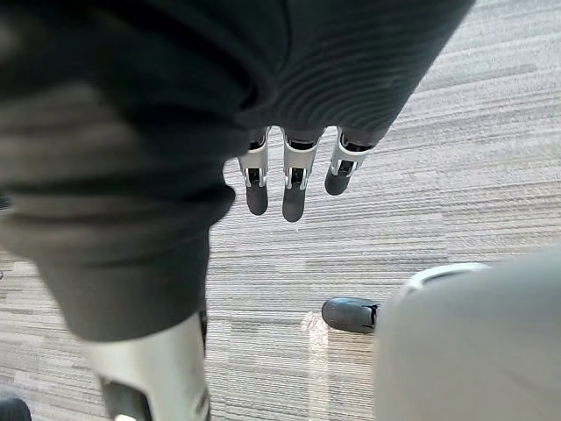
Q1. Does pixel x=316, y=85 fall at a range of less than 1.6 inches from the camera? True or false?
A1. false

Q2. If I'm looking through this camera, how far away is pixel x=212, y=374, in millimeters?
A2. Pixel x=212, y=374 sits about 589 millimeters away.

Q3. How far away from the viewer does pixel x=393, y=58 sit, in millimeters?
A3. About 61 millimeters.

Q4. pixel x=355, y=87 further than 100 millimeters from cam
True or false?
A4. false

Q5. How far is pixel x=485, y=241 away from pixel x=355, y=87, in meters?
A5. Close to 0.545 meters.

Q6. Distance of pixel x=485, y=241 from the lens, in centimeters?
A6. 47.3 centimeters from the camera.

